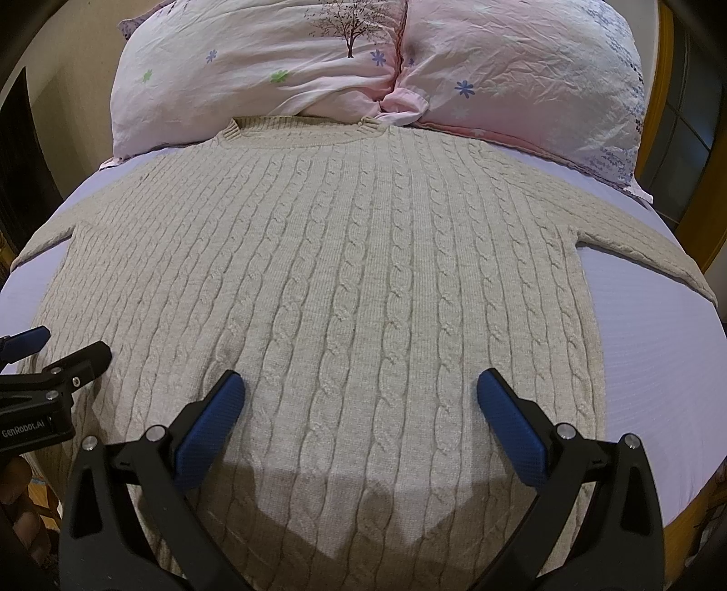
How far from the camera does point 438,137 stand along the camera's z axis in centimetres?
19.2

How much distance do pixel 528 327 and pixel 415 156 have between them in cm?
13.7

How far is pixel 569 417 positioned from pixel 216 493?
0.150 metres

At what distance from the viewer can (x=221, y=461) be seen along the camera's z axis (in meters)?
0.084

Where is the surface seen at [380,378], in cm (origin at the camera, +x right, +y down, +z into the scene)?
(0.6, 2.9, 10.4)

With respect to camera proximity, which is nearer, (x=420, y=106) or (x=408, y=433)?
(x=408, y=433)

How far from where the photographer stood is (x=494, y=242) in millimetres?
142

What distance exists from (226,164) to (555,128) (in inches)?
11.15

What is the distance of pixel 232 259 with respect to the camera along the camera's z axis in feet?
0.425

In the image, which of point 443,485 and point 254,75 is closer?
point 443,485

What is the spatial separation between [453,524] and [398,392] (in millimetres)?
58

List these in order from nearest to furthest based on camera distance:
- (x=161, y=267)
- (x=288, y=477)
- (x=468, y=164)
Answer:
(x=288, y=477) < (x=161, y=267) < (x=468, y=164)

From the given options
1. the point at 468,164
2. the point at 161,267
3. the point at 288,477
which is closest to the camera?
the point at 288,477

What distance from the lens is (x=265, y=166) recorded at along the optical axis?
0.170 meters

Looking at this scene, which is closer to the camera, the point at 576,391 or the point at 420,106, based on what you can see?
the point at 576,391

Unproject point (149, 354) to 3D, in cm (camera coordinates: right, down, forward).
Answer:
(-10.0, 2.4, 10.1)

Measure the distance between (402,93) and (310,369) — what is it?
220mm

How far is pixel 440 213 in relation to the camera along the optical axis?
0.493ft

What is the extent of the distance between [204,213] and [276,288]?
0.080 metres

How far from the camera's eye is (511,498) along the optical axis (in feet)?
0.258

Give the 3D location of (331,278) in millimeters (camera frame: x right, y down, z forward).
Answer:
(-15, -12, 126)

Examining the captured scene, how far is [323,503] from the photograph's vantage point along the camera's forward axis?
80 millimetres

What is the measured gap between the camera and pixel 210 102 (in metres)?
0.170
